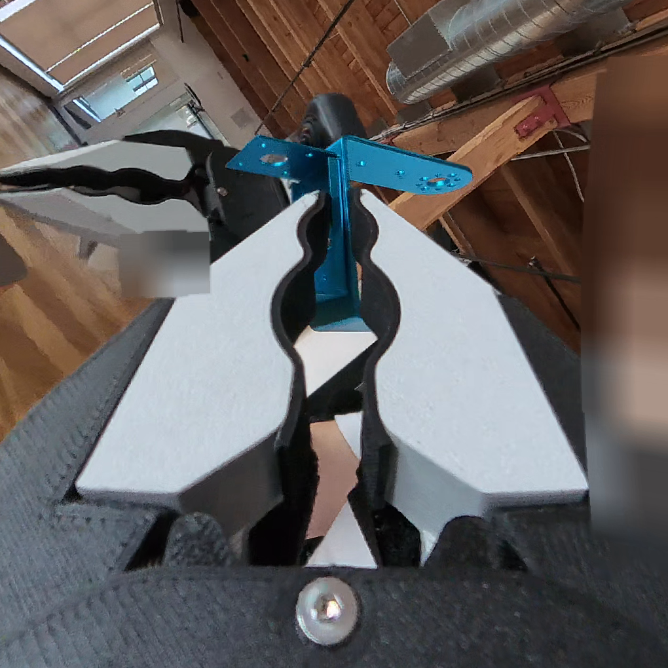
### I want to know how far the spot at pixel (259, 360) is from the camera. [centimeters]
Approximately 8.5 cm.

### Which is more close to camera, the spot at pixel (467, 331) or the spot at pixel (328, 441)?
The spot at pixel (467, 331).

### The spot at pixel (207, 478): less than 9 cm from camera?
Yes.

